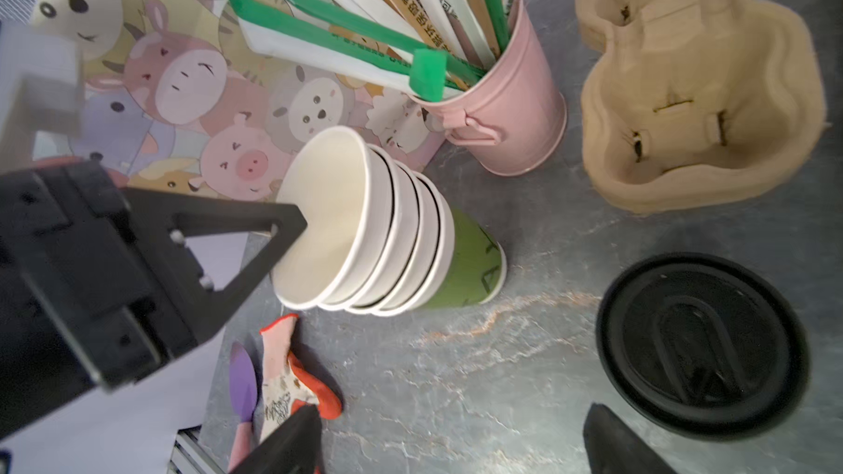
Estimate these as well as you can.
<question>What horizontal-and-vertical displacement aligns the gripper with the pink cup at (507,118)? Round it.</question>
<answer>Right by 4 cm; up by 6 cm</answer>
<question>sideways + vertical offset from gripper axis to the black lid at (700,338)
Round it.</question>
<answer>Right by 12 cm; down by 2 cm</answer>
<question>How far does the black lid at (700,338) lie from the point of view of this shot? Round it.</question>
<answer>16 cm</answer>
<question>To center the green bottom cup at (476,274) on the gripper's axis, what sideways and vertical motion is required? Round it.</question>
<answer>Right by 2 cm; down by 3 cm</answer>
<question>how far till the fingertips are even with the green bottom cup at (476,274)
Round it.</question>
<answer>13 cm</answer>
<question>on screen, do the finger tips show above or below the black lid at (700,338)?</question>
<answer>Below</answer>
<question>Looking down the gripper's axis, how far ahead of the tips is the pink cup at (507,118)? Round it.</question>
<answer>17 cm</answer>
